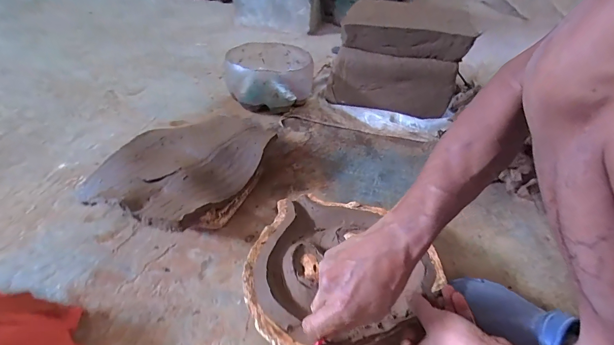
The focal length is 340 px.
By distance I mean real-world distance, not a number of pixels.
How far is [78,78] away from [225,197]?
74.2cm

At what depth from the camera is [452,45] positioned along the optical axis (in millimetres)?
806

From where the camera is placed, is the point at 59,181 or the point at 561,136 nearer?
the point at 561,136

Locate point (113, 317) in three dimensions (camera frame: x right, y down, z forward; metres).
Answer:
(-0.271, 0.203, 0.473)

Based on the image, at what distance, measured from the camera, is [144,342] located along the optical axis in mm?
451

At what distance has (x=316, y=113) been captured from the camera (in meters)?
0.92

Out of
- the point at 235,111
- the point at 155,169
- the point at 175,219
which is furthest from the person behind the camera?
the point at 235,111

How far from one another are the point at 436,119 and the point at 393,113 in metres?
0.11

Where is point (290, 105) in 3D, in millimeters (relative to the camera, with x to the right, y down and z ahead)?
(-43, -177, 899)

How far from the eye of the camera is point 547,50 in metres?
0.22

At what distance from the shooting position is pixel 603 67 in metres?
0.19

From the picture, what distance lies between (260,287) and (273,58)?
752 millimetres

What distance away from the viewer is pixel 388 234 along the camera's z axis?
1.187ft

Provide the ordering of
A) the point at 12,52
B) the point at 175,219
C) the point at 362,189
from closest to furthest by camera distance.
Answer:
the point at 175,219 → the point at 362,189 → the point at 12,52

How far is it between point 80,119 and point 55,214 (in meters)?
0.34

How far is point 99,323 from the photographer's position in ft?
1.54

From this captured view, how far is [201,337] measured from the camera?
462 mm

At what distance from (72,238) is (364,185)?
0.54m

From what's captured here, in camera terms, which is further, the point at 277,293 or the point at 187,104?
the point at 187,104

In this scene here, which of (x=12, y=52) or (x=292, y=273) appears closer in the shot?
(x=292, y=273)

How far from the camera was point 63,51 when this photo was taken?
3.998 ft

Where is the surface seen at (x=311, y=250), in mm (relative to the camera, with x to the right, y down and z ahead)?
(7, 117, 512)

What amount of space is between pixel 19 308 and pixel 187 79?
80.5 cm
